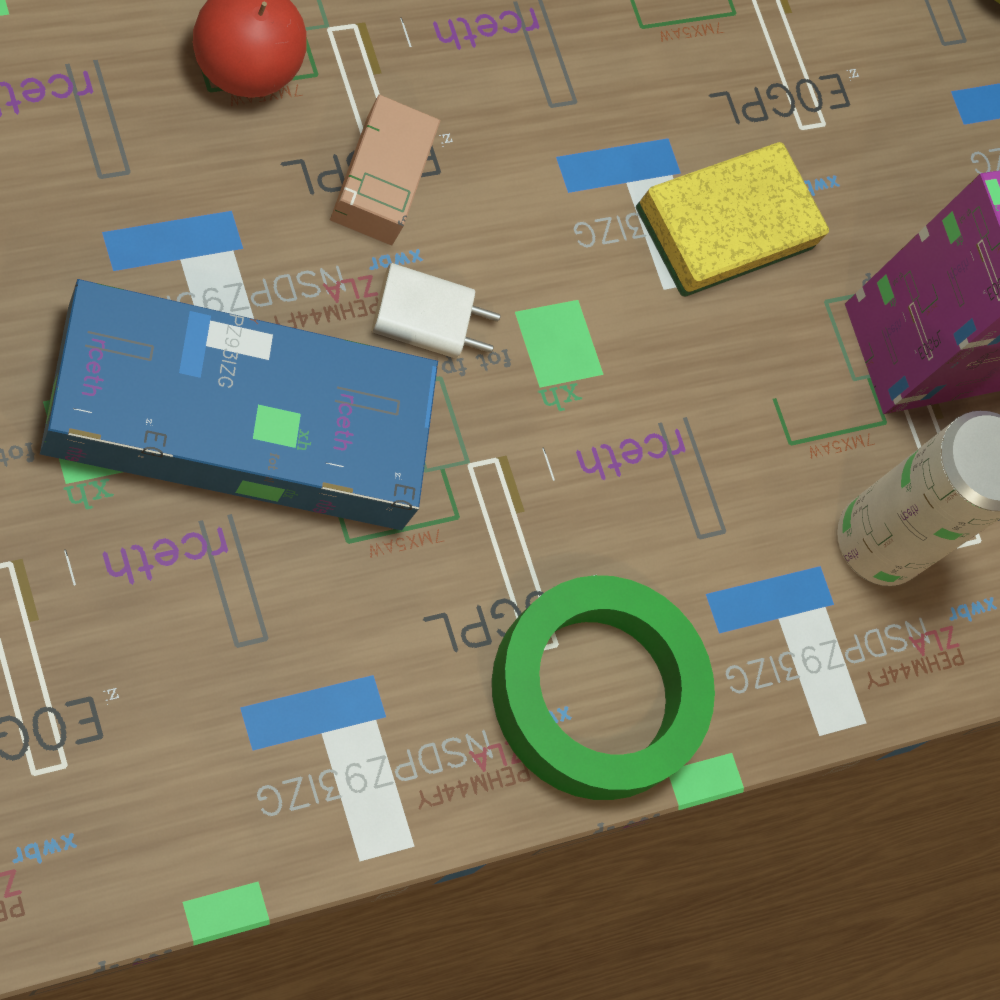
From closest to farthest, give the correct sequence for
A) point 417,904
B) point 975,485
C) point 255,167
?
point 975,485
point 255,167
point 417,904

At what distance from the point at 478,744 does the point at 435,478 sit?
14.2 cm

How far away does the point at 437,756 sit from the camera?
122.7cm

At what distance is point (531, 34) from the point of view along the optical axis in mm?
1384

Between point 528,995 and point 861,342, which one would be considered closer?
point 861,342

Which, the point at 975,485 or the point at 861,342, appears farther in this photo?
the point at 861,342

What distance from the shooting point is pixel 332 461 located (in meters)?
1.224

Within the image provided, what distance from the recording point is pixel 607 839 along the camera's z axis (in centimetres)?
205.9

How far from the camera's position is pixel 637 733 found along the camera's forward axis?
1262 mm

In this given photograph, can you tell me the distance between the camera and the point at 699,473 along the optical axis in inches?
52.07

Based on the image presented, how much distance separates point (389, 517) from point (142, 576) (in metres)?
0.128

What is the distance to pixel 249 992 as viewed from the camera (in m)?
1.930

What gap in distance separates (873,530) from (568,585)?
0.168 m

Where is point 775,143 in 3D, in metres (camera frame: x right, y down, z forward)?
(0.154, -0.200, 1.380)

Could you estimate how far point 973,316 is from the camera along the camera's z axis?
126.6cm

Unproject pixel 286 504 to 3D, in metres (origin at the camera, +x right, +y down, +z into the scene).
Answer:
(-0.108, 0.002, 1.244)

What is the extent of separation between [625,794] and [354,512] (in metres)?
0.197
